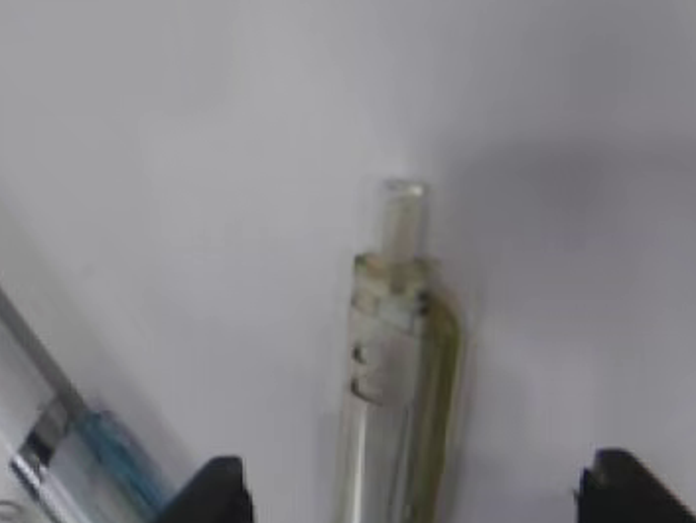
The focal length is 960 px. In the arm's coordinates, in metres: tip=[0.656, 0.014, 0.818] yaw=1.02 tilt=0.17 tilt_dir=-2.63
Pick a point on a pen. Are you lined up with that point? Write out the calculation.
Pen: pixel (403, 324)
Spot straight below the gripper: (428, 400)
Offset right in the image ~ -0.004 m
Offset up in the image ~ 0.010 m
Image right, in the arm's axes = (cos(yaw), sin(yaw)) = (cos(1.02), sin(1.02)) = (0.523, 0.852)
Image up, in the arm's axes = (-sin(yaw), cos(yaw)) = (-0.852, 0.523)
Move = offset right * image right + offset up * image up = -0.004 * (0.523, 0.852) + 0.010 * (-0.852, 0.523) = (-0.011, 0.002) m
New position = tip + move = (0.656, 0.014) + (-0.011, 0.002) = (0.645, 0.016) m
Distance to move = sqrt((-0.011)**2 + 0.002**2) = 0.011 m
Lined up (within 0.02 m)? 0.011 < 0.02, so yes
